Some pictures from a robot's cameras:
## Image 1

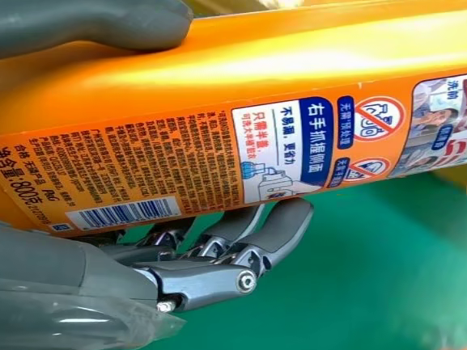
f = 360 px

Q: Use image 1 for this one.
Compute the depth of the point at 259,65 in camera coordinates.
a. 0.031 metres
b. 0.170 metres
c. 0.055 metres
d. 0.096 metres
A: d
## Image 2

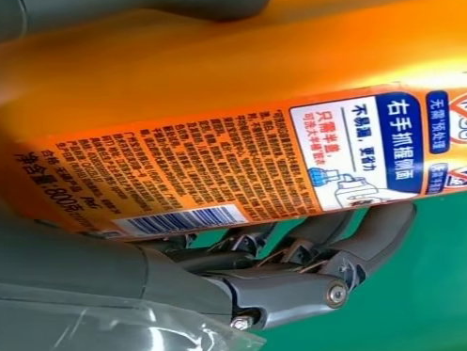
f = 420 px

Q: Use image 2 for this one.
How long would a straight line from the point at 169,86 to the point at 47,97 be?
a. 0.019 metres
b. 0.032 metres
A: b
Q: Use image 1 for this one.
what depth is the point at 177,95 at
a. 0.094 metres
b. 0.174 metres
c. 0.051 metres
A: a
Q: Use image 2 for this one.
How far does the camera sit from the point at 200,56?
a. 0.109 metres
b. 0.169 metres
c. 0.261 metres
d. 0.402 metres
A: a
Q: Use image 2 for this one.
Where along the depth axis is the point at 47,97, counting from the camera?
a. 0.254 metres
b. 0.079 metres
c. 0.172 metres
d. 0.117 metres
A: d
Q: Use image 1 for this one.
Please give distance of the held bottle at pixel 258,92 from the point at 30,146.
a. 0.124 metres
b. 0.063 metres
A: b
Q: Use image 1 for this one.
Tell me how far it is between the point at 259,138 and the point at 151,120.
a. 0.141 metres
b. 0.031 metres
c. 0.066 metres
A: b
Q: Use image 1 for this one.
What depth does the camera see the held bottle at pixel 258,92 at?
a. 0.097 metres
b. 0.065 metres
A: a
